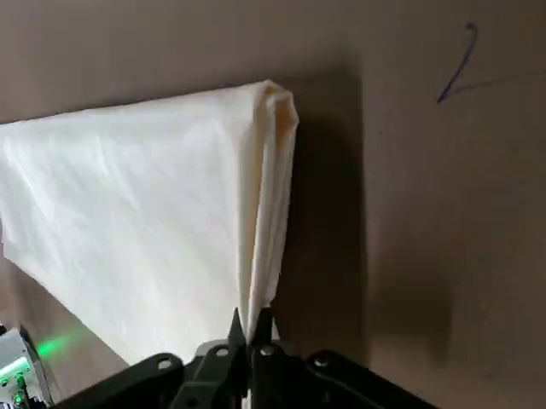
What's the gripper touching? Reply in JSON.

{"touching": "white cloth"}

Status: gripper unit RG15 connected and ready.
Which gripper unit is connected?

Unit RG15

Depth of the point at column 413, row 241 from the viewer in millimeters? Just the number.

108

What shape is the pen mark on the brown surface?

A slanted line, hooked at the top

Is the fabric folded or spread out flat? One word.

Folded

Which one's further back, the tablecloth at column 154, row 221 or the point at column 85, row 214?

point at column 85, row 214

